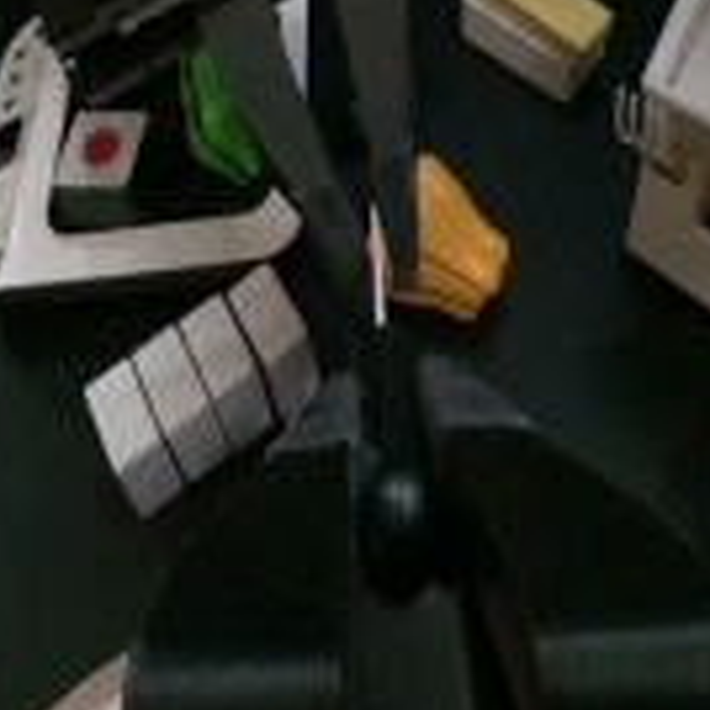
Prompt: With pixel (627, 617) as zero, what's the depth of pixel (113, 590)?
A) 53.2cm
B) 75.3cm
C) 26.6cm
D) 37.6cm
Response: C

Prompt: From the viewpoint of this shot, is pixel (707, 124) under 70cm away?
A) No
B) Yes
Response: B

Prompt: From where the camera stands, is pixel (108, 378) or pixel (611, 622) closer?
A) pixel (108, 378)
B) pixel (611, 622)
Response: B

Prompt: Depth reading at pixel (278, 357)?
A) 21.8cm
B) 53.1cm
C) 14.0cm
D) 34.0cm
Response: D

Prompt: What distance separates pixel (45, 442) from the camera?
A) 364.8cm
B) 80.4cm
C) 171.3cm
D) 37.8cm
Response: D

